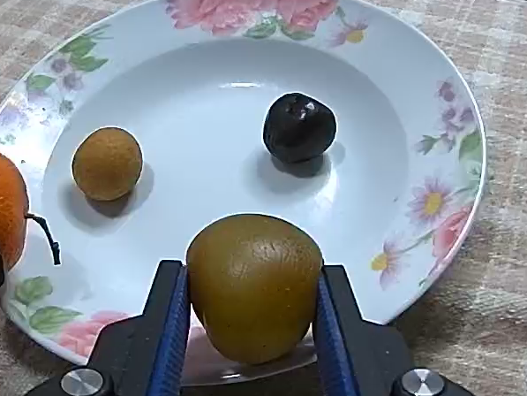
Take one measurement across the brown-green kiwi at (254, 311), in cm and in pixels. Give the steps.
True size ≈ 3.5 cm
Edge pixels: (254, 214), (254, 365)
Size in pixels = 365 − 214 = 151 px
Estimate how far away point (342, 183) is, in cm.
19.1
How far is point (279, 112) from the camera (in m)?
0.20
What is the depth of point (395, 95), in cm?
20.0
